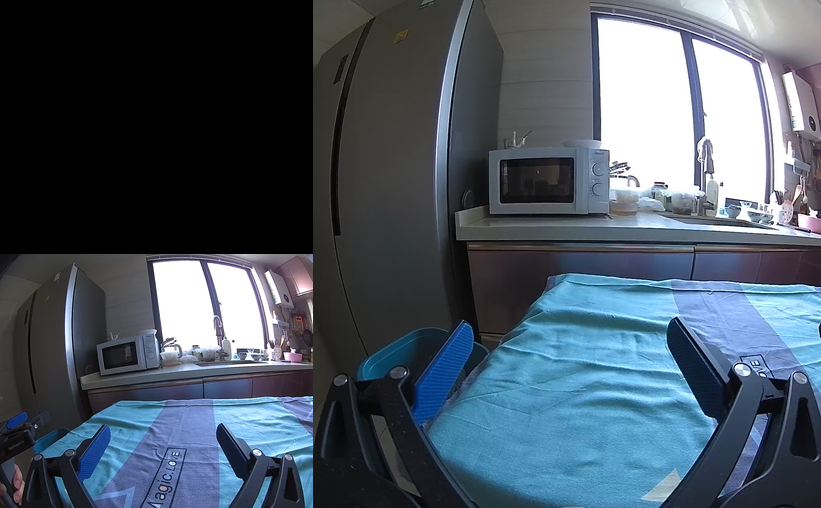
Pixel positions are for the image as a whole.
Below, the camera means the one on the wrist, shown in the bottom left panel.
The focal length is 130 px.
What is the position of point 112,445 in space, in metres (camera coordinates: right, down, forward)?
(-0.102, 0.144, 0.256)

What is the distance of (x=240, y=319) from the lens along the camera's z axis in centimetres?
119.9

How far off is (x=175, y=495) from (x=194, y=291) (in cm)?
162.6

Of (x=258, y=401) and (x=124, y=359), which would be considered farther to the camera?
(x=124, y=359)

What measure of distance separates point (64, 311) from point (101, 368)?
51.3 centimetres

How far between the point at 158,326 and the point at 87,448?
133.9 centimetres

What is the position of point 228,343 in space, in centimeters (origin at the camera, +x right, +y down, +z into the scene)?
(67.9, -37.1, 107.3)

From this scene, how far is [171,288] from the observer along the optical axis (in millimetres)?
1197

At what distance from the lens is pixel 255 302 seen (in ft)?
3.640

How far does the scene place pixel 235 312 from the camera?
3.892 ft

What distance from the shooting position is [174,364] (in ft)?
3.297

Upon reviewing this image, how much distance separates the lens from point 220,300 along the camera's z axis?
117.6 centimetres

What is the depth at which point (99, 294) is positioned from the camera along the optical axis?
3.305 feet

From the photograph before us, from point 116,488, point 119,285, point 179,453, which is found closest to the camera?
point 116,488

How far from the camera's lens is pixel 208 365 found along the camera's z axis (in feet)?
3.281

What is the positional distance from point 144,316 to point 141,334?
46.0cm

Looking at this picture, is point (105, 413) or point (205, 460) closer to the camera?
point (205, 460)
